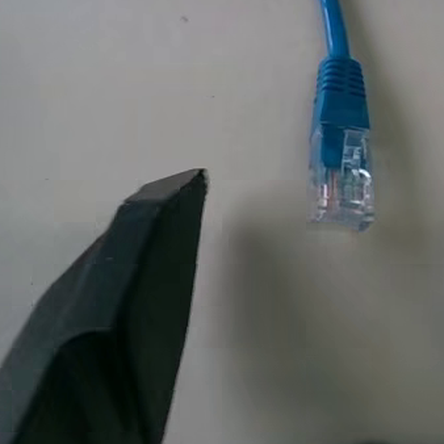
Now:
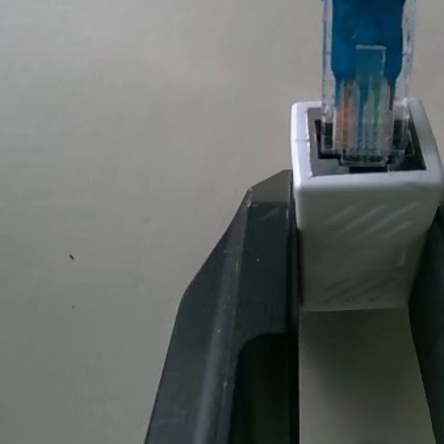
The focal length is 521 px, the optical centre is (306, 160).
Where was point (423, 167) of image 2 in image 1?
moved
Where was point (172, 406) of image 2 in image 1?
on the gripper
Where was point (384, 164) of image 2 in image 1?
moved
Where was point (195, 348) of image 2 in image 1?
on the gripper
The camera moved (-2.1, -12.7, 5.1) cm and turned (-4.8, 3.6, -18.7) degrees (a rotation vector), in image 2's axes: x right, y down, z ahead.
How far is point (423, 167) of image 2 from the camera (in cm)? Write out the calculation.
Match in image 1: it moved, so can't triangulate
Estimated depth ≈ 7.3 cm
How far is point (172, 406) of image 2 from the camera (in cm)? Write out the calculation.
Match in image 1: it moves with the camera, so can't triangulate
Estimated depth ≈ 5.8 cm
